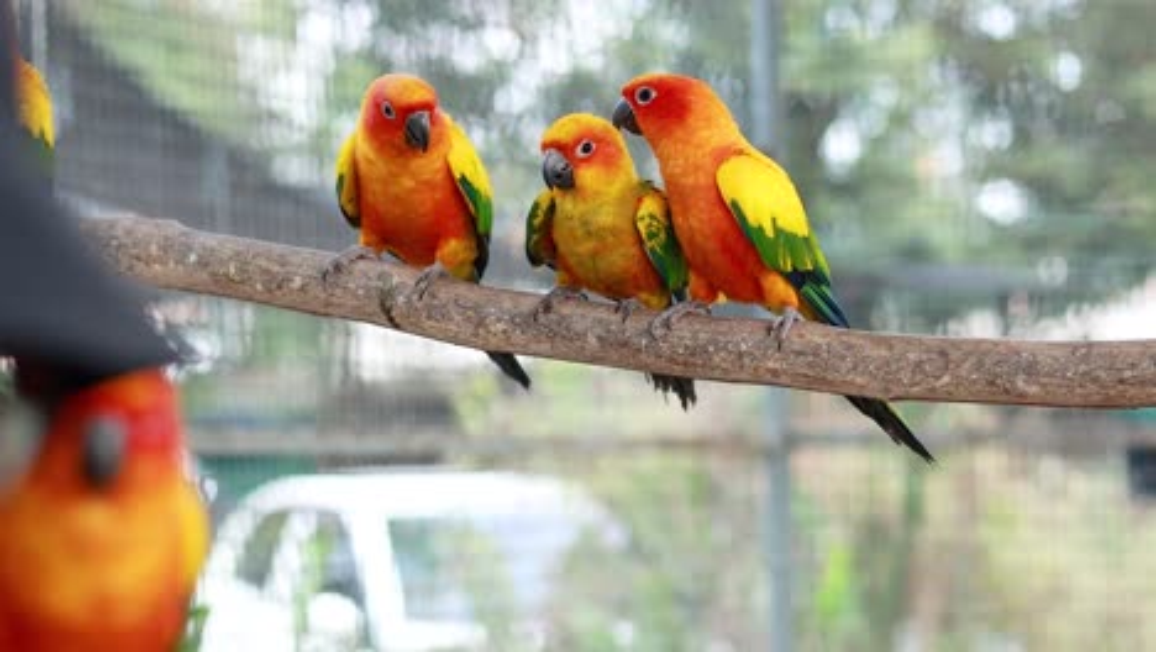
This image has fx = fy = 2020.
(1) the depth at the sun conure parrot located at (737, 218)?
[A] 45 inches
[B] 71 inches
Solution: [A] 45 inches
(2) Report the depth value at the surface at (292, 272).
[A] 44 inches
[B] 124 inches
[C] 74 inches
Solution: [A] 44 inches
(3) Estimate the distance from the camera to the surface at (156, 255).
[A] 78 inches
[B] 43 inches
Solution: [B] 43 inches
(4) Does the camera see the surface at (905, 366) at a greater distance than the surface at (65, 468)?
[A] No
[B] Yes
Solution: [B] Yes
